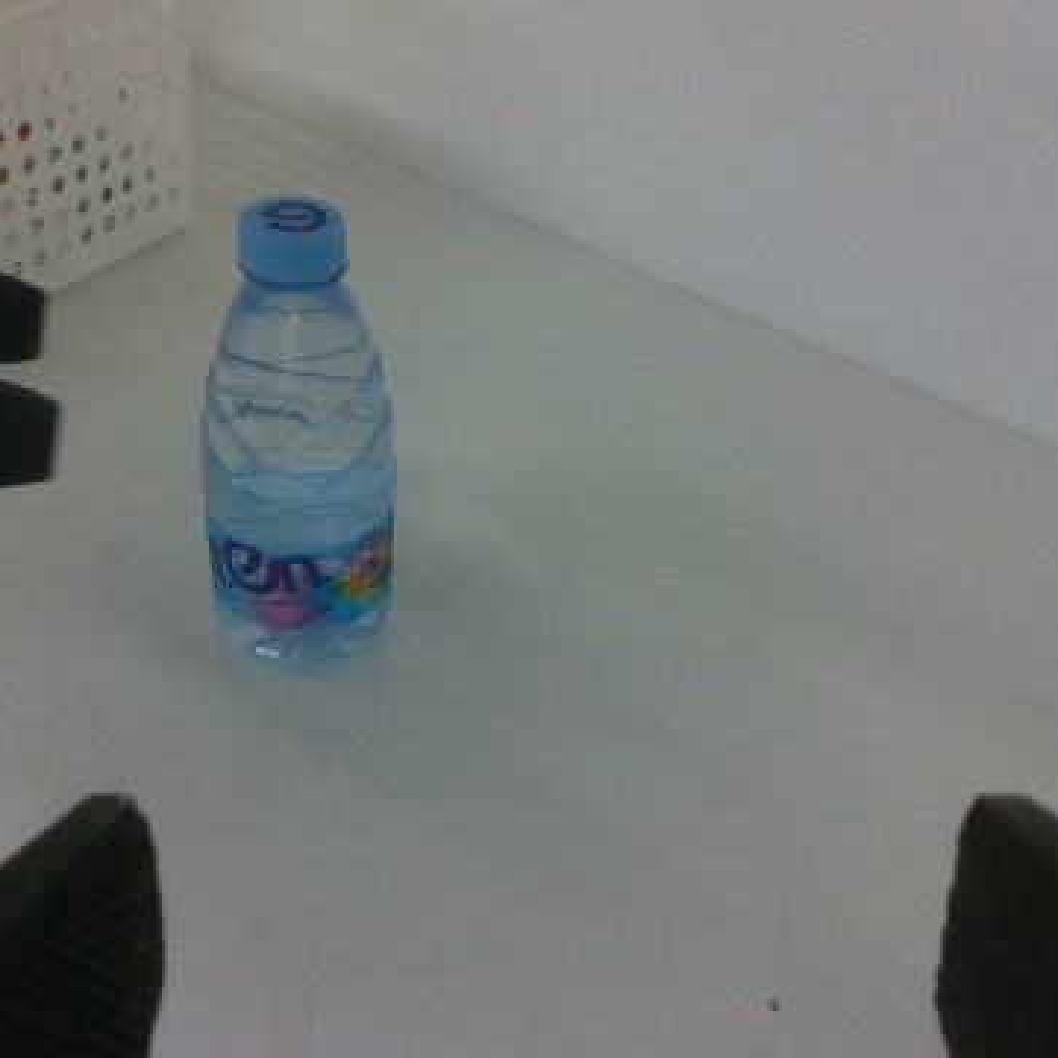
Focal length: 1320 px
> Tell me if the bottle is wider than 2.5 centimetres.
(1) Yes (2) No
(1)
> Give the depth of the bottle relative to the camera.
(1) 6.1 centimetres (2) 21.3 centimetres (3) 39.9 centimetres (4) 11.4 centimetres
(3)
